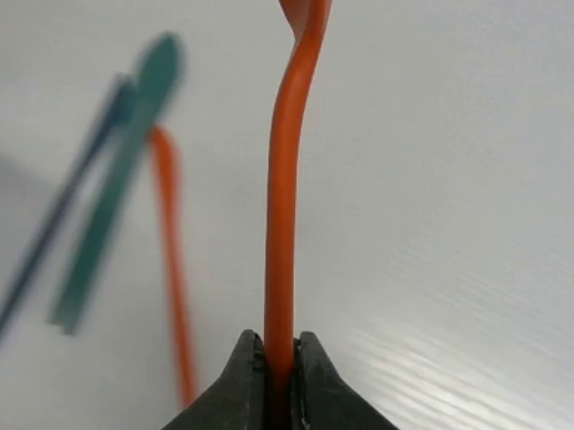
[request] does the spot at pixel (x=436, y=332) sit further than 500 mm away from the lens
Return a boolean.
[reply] False
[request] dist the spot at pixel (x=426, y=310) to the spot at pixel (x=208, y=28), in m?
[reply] Approximately 0.21 m
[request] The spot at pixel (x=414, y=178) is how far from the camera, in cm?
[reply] Approximately 32 cm
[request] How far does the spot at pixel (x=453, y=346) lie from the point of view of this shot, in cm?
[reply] Approximately 30 cm
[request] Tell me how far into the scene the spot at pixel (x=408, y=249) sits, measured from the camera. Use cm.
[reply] Approximately 31 cm
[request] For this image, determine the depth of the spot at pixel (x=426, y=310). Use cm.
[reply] Approximately 30 cm
